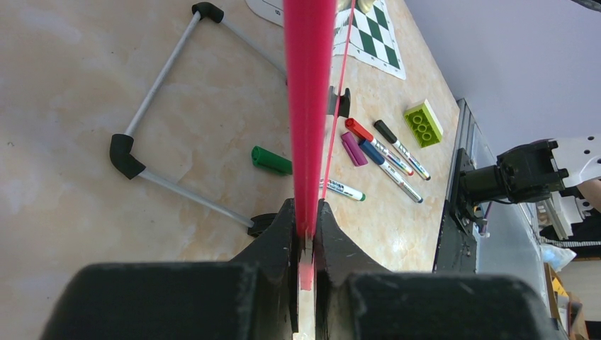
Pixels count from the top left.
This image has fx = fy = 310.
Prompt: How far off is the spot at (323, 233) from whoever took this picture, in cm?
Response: 10.4 centimetres from the camera.

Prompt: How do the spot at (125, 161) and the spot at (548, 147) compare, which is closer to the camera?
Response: The spot at (125, 161), I think.

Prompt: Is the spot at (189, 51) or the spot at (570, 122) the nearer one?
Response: Should be the spot at (189, 51).

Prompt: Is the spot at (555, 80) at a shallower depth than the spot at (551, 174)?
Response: No

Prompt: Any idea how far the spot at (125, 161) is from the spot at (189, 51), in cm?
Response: Estimated: 10.2 centimetres.

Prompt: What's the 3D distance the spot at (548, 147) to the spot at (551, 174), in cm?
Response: ~4.3 centimetres

